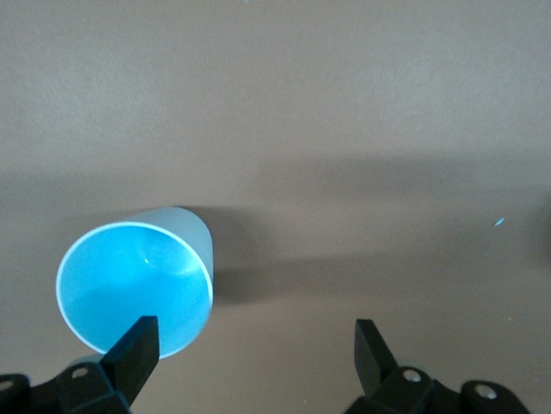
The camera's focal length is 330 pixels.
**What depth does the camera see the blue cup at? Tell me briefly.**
It's roughly 21.3 centimeters from the lens.

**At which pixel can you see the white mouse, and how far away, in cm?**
I don't see the white mouse anywhere in the frame.

